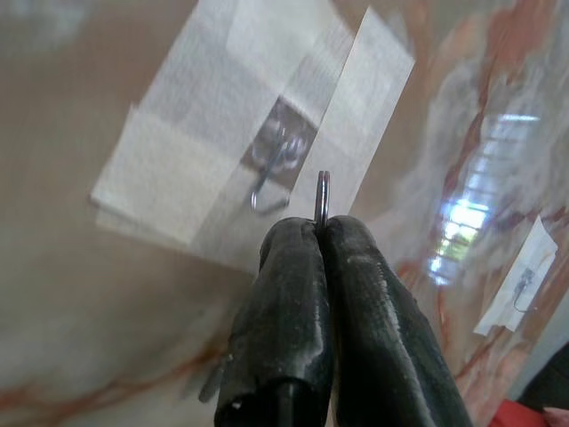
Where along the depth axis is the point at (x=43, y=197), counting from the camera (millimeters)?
Looks like 84 mm.
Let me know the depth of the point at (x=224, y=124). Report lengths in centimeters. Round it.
Somewhere near 10 cm.
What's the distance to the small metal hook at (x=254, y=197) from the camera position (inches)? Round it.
Estimated at 5 in.
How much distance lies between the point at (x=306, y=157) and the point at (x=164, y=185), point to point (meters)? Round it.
My estimate is 0.05 m.
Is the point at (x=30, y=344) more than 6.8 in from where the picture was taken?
no
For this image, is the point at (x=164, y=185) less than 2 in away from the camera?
no
